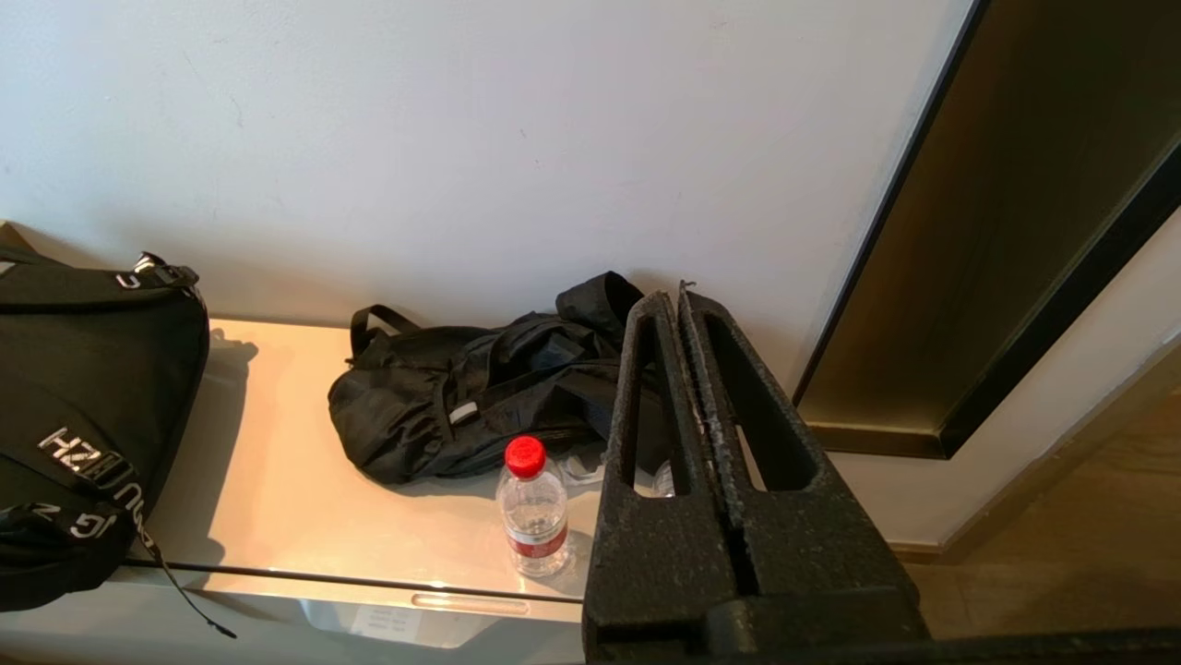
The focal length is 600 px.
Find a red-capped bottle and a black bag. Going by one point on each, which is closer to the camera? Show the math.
Red-capped bottle: pixel (530, 490), depth ≈ 52.6 cm
Black bag: pixel (104, 331), depth ≈ 63.2 cm
Comparison: 52.6 < 63.2
Answer: red-capped bottle
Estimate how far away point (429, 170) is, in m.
0.67
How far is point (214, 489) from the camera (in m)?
0.71
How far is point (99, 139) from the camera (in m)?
0.68
